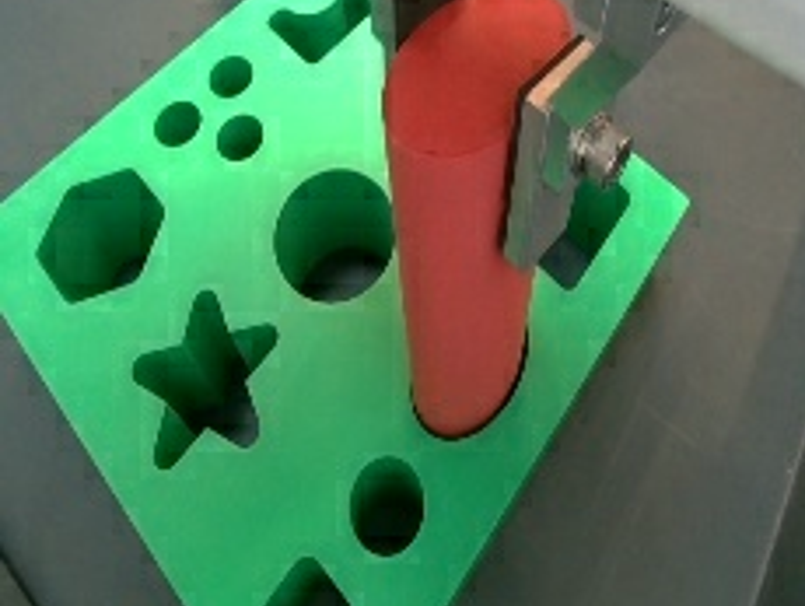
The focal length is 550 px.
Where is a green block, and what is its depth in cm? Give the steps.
Location: (166, 274)
Endpoints: (75, 148), (516, 493)
Span in pixels = sqrt((516 - 75)^2 + (493 - 148)^2) = 560 px
Physical span: about 23.0 cm
Depth = focal length * physical span / span in pixels = 550 * 23.0 / 560 = 22.6 cm
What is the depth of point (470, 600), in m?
0.232
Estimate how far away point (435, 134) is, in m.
0.118
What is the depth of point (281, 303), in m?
0.227
